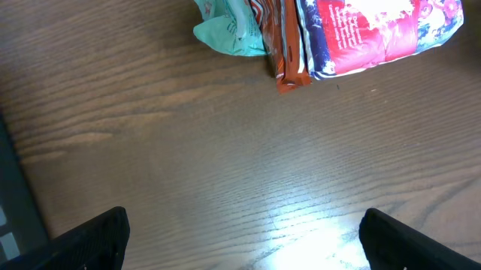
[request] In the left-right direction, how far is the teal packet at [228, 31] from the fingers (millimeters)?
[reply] left: 12
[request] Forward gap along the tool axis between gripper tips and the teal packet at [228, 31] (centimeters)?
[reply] 17.3
